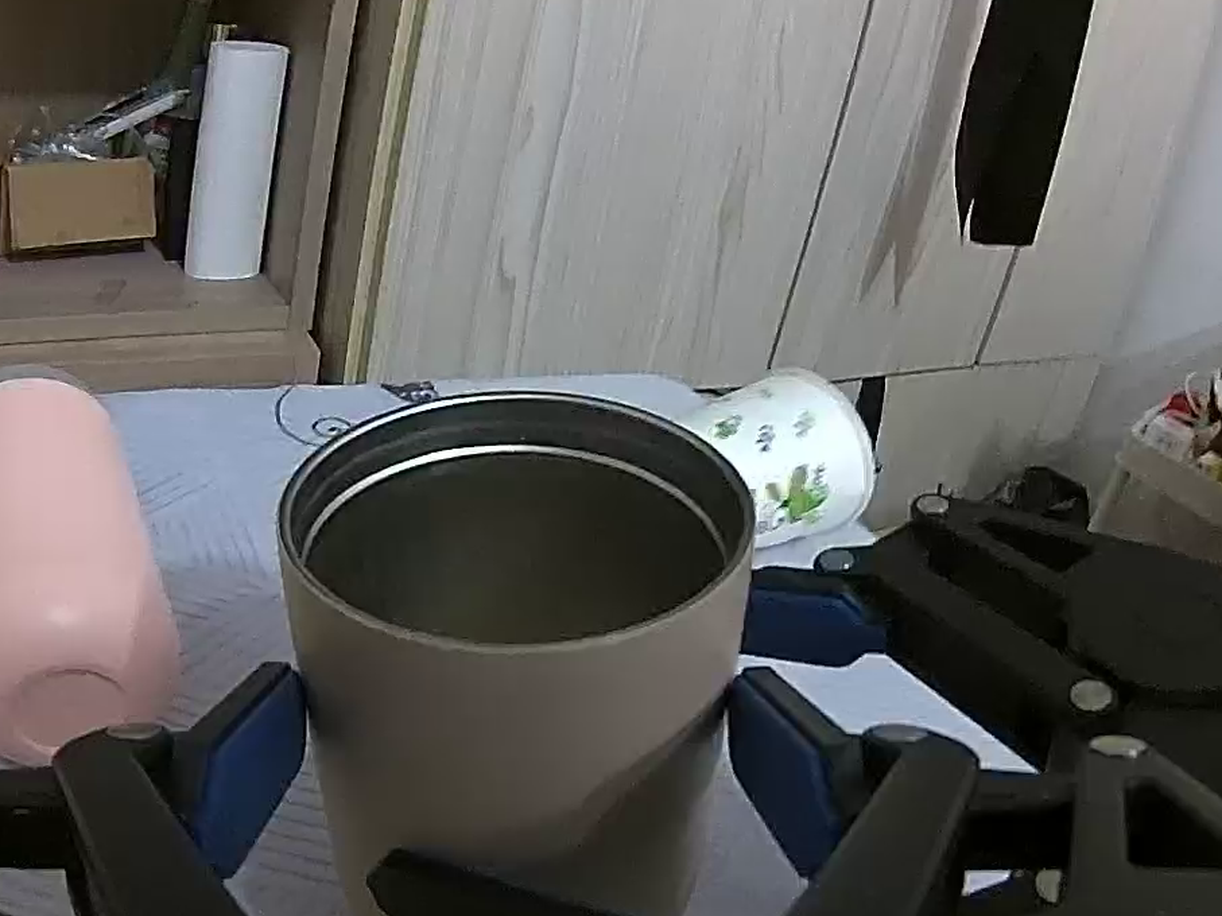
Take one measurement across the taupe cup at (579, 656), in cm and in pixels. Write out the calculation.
True size ≈ 5.8 cm
Endpoints: (303, 677), (738, 645)
Size in the image = √((738 - 303)² + (677 - 645)²) = 436 px
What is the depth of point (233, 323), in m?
0.685
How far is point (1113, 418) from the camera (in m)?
1.288
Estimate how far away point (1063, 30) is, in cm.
68.1
